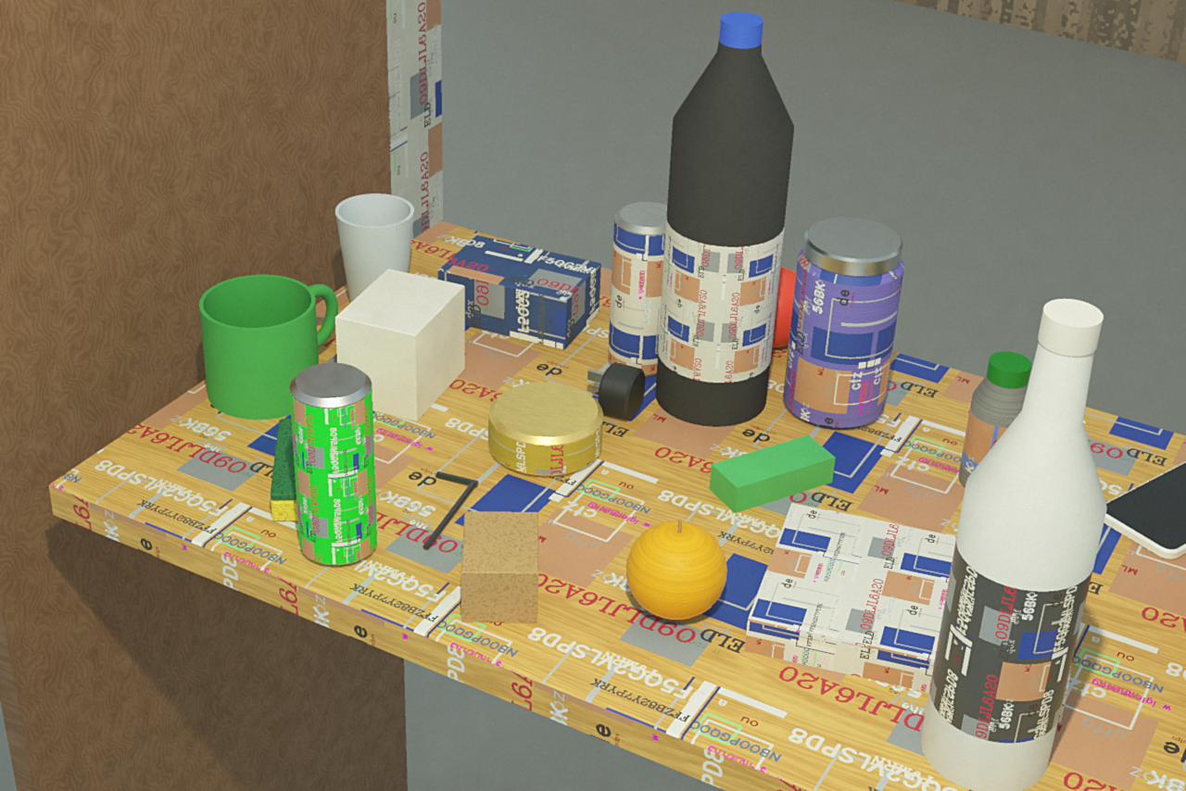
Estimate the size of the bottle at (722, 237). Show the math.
True size ≈ 31.6 cm
Edge pixels: (706, 425), (743, 12)
Size in pixels = √((743 − 706)² + (425 − 12)²) = 415 px
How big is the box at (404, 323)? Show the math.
True size ≈ 11.2 cm
Edge pixels: (384, 413), (415, 275)
Size in pixels = √((415 − 384)² + (413 − 275)²) = 141 px
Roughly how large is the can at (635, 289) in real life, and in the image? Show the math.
True size ≈ 13.1 cm
Edge pixels: (631, 365), (641, 202)
Size in pixels = √((641 − 631)² + (365 − 202)²) = 163 px
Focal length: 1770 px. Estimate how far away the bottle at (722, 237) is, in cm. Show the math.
Depth = focal length × true size ÷ size in pixels = 1770 × 31.6 ÷ 415 = 134.8 cm
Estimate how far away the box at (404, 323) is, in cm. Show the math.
Depth = focal length × true size ÷ size in pixels = 1770 × 11.2 ÷ 141 = 140.6 cm
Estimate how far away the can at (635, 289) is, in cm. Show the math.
Depth = focal length × true size ÷ size in pixels = 1770 × 13.1 ÷ 163 = 142.3 cm
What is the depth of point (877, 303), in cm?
130.3
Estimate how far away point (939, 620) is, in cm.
112.8
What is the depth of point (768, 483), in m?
1.27
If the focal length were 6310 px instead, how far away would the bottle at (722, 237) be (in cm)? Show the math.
Depth = focal length × true size ÷ size in pixels = 6310 × 31.6 ÷ 415 = 480.5 cm
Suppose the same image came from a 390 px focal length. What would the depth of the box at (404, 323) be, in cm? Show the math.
Depth = focal length × true size ÷ size in pixels = 390 × 11.2 ÷ 141 = 31.0 cm
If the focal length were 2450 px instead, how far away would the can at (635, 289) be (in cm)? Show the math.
Depth = focal length × true size ÷ size in pixels = 2450 × 13.1 ÷ 163 = 196.9 cm
